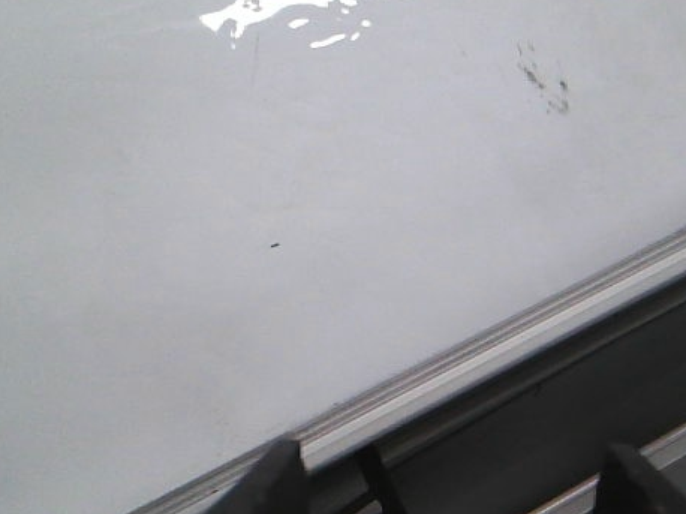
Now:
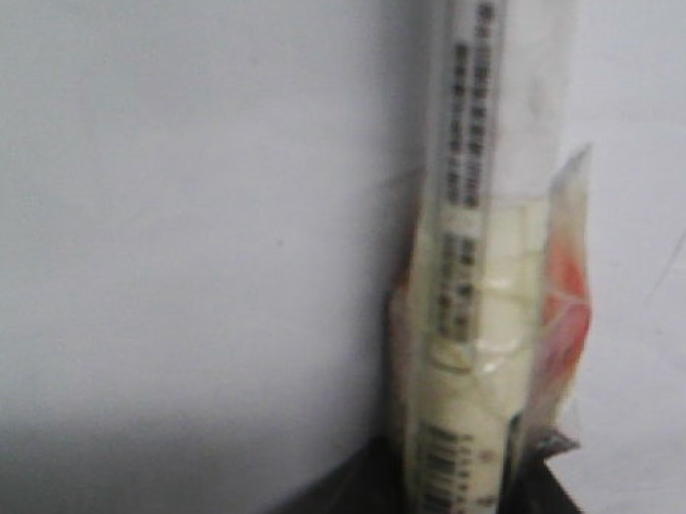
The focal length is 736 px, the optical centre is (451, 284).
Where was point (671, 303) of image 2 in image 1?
[258, 89]
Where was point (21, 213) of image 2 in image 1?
out of view
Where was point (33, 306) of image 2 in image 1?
out of view
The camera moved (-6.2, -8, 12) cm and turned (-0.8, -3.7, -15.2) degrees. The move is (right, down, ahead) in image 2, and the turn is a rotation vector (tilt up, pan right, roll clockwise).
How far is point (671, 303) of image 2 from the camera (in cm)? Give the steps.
Same point in image 1: (258, 89)
Lens distortion: small
Corrected for the turn = (258, 89) rotated by (0.8, 3.7, 15.2) degrees = (365, 43)
Parallax in x = 365 − 671 = -306 px
Pixels from centre = 365 − 451 = -86 px
Depth = (focal length × move right − pixels from centre × move ahead) / parallax = (736 × (-6.2) − (-86) × 12) / (-306) = (-4563.2 − (-1032)) / (-306) = -3531.2 / (-306) = 11.5 cm
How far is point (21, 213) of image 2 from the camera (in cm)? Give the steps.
Same point in image 1: out of view, so can't triangulate
Estimated depth ≈ 9.0 cm
